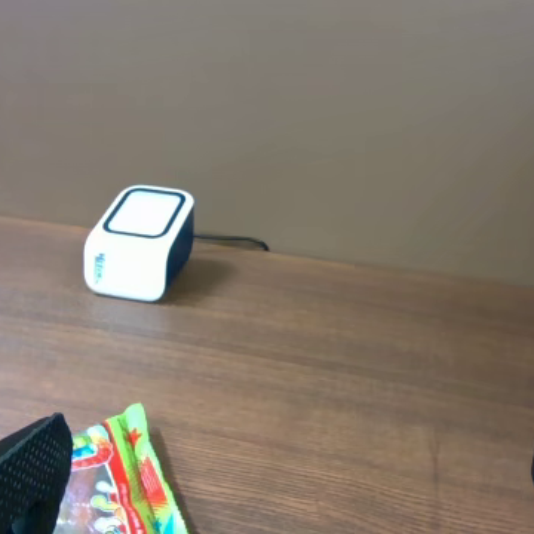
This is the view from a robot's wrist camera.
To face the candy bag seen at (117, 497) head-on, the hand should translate 10.0 centimetres to the left and 15.0 centimetres down.
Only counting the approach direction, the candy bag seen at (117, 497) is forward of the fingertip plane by 11.0 centimetres.
